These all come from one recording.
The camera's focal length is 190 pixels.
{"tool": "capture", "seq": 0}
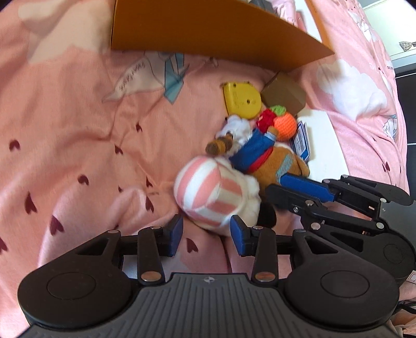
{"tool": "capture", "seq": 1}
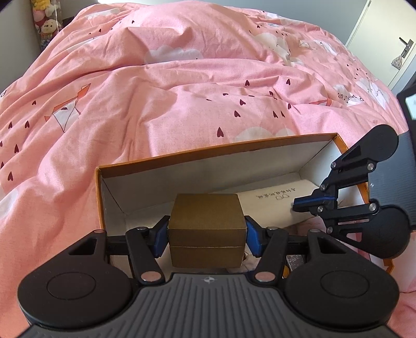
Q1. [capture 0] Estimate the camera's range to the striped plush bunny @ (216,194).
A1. Estimated at 14.7 cm.

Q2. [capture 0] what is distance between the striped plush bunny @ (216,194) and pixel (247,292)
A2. Roughly 9.7 cm in a straight line.

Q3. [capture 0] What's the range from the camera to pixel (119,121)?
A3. About 20.1 cm.

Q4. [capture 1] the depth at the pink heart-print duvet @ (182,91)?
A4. Roughly 33.4 cm.

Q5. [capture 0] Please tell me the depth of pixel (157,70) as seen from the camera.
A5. About 21.2 cm from the camera.

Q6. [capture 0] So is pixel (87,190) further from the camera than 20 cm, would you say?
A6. no

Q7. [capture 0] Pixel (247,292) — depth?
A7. The depth is 5.3 cm.

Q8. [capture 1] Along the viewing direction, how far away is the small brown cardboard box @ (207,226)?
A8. Roughly 12.6 cm from the viewpoint.

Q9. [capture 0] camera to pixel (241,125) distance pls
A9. It's about 20.4 cm away.

